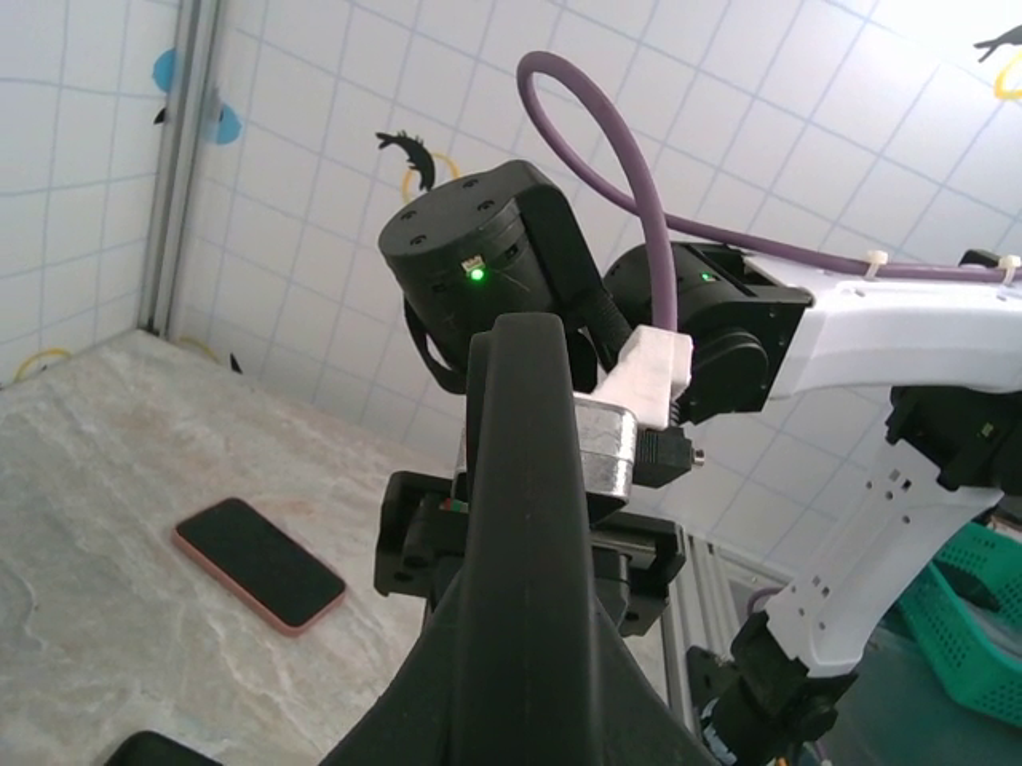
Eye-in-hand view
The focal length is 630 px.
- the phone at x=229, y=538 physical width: 7.1 cm.
